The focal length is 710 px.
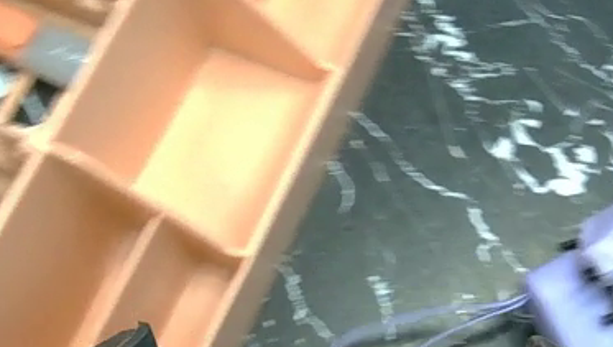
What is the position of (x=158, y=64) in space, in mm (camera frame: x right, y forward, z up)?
(-54, 272, 39)

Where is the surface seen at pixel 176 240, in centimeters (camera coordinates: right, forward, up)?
(-4.6, 25.6, -2.5)

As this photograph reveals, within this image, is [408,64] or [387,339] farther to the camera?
[408,64]

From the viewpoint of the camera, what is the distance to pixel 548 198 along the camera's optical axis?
0.290m

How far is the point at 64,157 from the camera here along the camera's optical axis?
22.6cm

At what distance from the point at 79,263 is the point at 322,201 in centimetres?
10.1

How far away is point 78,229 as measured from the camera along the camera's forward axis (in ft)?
0.833

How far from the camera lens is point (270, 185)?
27.8cm

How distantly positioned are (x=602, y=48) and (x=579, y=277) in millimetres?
122

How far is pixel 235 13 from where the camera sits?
0.271 metres

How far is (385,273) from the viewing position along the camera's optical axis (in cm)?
28.6

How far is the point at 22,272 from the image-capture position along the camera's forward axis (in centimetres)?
23.3

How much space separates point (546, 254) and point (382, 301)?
69 mm

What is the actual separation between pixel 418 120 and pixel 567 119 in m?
0.063

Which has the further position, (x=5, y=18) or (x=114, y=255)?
(x=5, y=18)

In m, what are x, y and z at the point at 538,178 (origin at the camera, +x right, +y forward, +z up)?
(0.097, 0.294, -0.002)

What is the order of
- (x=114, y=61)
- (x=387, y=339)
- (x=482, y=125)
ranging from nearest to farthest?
(x=114, y=61), (x=387, y=339), (x=482, y=125)

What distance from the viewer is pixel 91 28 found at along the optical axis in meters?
0.336

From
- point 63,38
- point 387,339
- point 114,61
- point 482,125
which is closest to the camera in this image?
point 114,61

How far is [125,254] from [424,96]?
5.63 inches

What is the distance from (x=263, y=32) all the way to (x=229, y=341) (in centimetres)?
11.6

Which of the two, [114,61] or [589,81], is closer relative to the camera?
[114,61]

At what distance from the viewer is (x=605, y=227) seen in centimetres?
24.0
